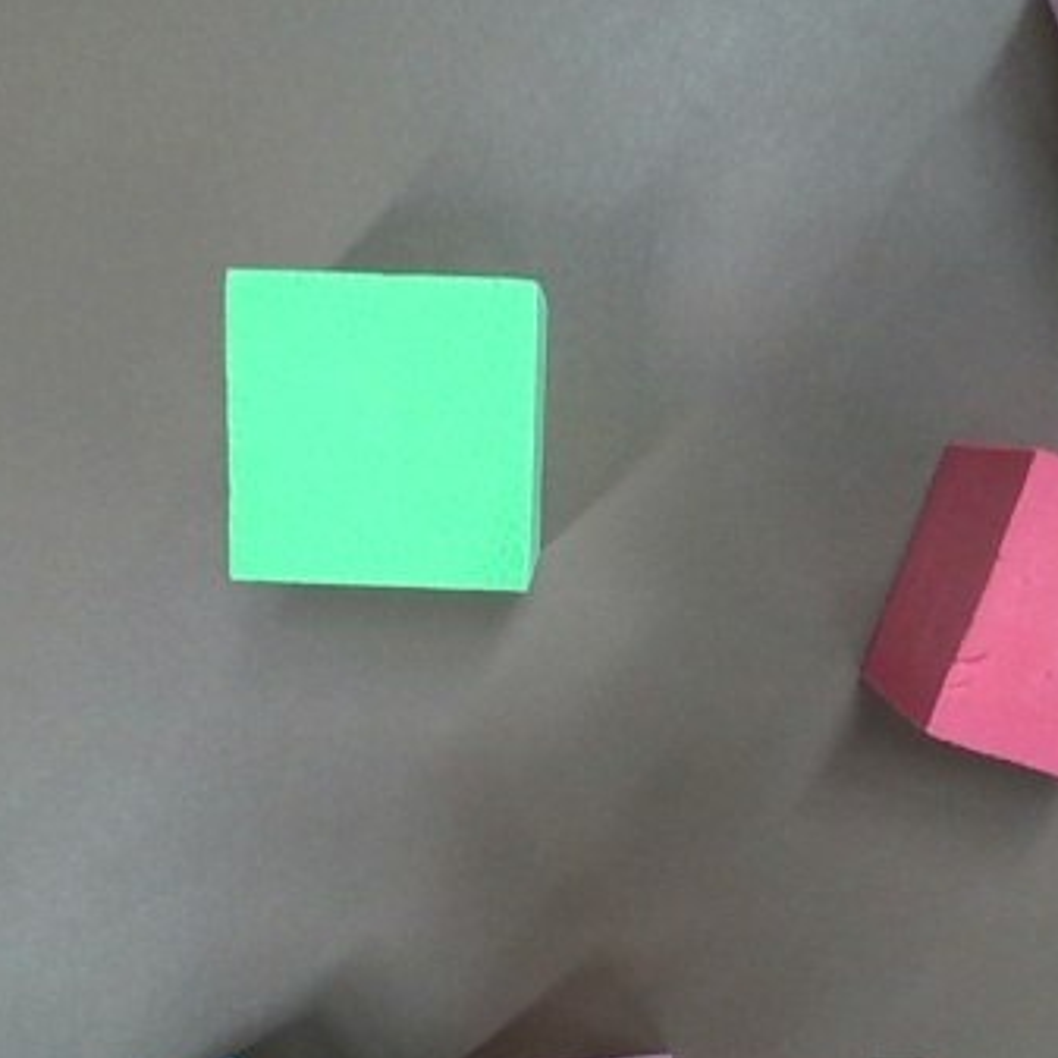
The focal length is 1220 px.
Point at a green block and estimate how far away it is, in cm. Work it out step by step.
Location: (384, 390)
Endpoints: (231, 425), (542, 436)
Size in pixels = sqrt((542 - 231)^2 + (436 - 425)^2) = 311 px
Actual size: about 6.0 cm
Depth = focal length * actual size / size in pixels = 1220 * 6.0 / 311 = 23.5 cm
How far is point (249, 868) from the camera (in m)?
0.316
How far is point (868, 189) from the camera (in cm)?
28.5
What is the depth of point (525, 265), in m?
0.289
